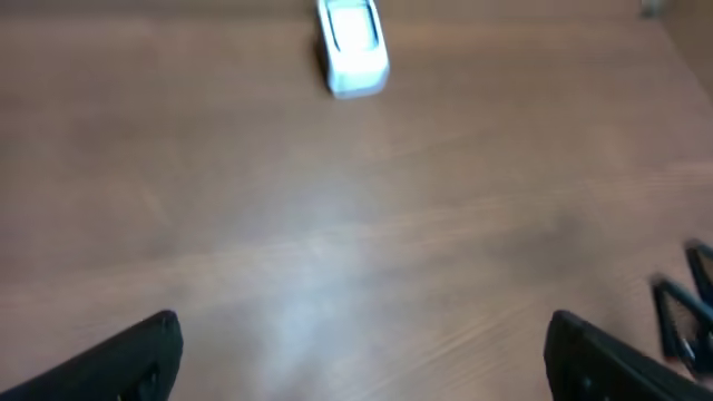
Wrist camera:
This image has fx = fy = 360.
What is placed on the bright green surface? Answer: The surface is brown, not green.
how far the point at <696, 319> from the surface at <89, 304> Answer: 23.9 inches
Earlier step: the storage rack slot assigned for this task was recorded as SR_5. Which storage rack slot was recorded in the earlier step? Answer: Slot SR_5.
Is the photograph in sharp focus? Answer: No, the image is noticeably blurred throughout.
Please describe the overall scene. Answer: A brown surface fills most of the view, with a pale bluish-white object near the top edge. Two dark gripper fingers extend in from the lower corners, and a black object with open, loop-like parts is at the right edge.
